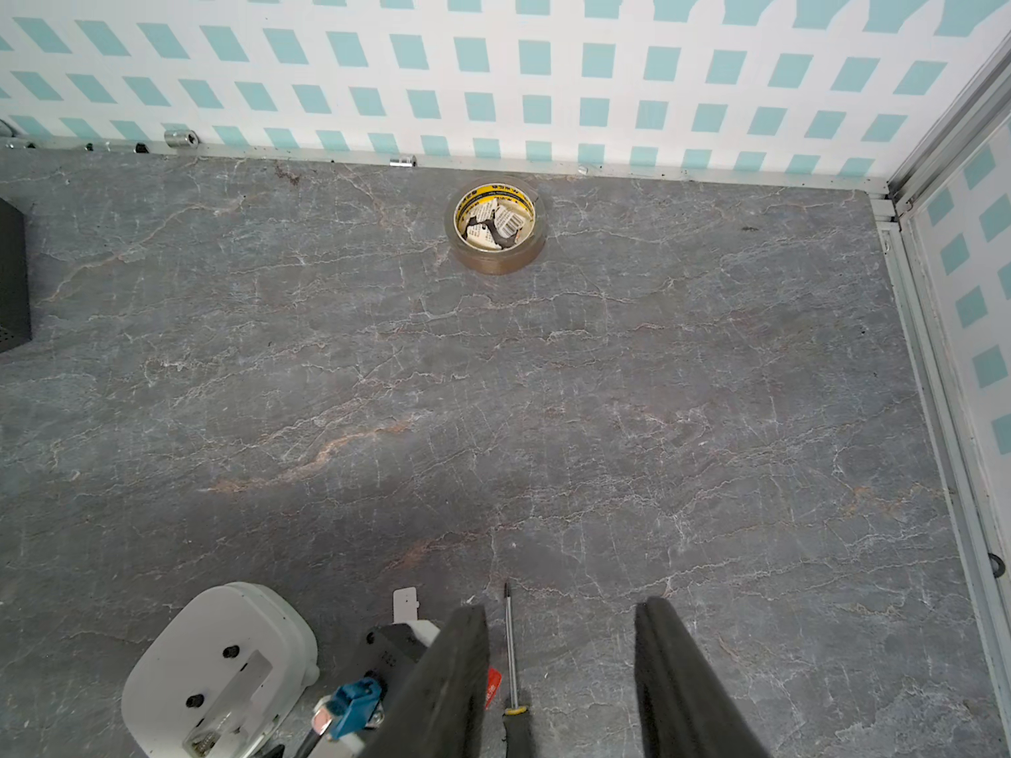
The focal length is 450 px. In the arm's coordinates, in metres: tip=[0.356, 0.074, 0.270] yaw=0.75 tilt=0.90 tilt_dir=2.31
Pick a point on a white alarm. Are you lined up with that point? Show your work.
White alarm: pixel (220, 683)
Where the gripper would land if lowered vertically: (557, 619)
Error right in the image ≈ -0.217 m
Error up in the image ≈ -0.038 m
Image right, in the arm's axes = (cos(yaw), sin(yaw)) = (cos(0.75), sin(0.75)) = (0.732, 0.682)
Image up, in the arm's axes = (-sin(yaw), cos(yaw)) = (-0.682, 0.732)
Move = error right × image right + error up × image up = -0.217 × (0.732, 0.682) + (-0.038) × (-0.682, 0.732) = (-0.133, -0.176) m
Target = tip + move = (0.356, 0.074) + (-0.133, -0.176) = (0.223, -0.102) m
Distance to move = √((-0.133)² + (-0.176)²) = 0.221 m
Lined up (within 0.02 m)? 0.221 ≥ 0.02, so no
